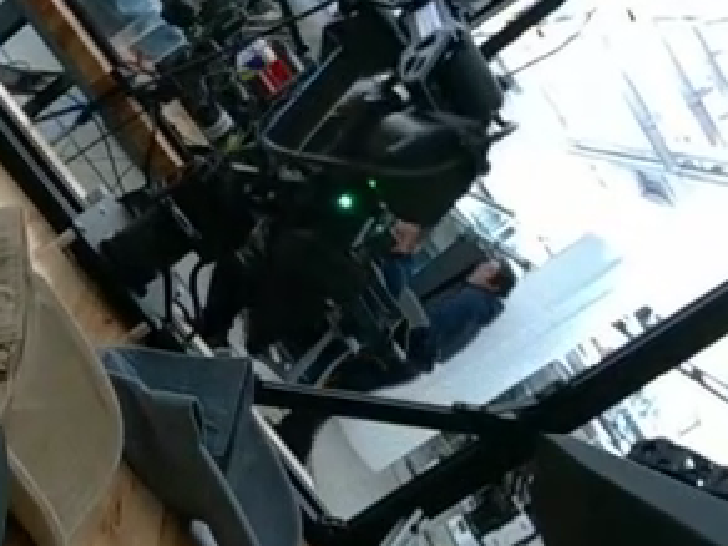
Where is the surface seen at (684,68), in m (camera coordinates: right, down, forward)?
(1.685, -1.087, 4.772)

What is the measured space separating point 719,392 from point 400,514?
13.690ft

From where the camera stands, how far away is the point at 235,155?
0.71 meters

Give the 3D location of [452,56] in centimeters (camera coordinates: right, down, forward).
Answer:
(5.7, -14.7, 58.2)

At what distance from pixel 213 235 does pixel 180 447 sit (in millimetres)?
294

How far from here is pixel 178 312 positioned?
822mm

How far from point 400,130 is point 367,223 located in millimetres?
65

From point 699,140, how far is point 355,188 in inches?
183.79

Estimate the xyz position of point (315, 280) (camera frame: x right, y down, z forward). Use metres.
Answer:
(-0.039, 0.006, 0.610)

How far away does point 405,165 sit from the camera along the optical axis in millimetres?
554

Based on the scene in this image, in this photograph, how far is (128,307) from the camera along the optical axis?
0.78m

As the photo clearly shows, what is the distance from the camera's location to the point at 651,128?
4.95 m

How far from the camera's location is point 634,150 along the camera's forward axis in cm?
498.2

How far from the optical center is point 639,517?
9.1 cm

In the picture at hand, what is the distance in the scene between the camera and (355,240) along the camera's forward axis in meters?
0.57

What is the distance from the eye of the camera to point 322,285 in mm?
614
